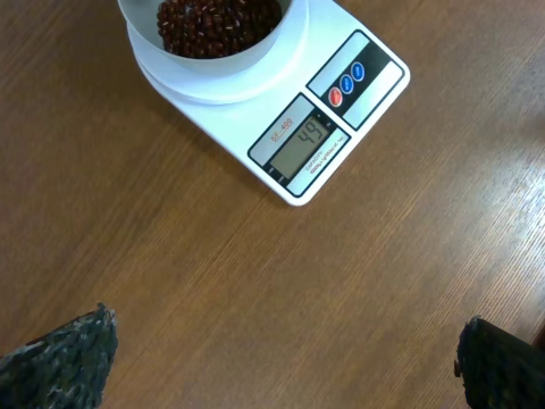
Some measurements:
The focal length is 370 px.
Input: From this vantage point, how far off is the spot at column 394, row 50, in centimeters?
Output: Close to 32.2 cm.
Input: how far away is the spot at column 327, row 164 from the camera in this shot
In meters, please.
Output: I'd estimate 0.296 m.
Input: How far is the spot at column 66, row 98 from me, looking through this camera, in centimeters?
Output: 32.9 cm or so.
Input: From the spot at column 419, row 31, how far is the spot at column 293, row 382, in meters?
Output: I get 0.321 m.
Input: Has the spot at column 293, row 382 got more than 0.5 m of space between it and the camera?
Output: No
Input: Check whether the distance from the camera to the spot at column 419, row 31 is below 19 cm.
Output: No
